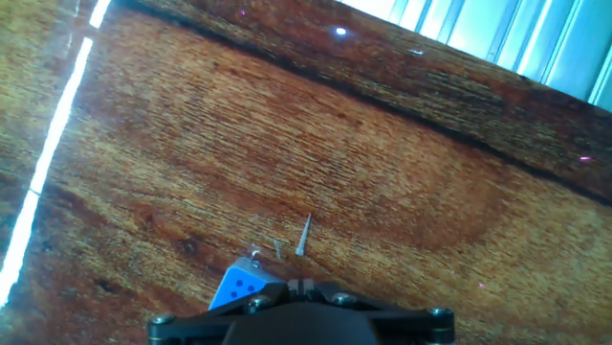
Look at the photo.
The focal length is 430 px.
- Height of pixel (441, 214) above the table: 0 mm
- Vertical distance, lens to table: 333 mm
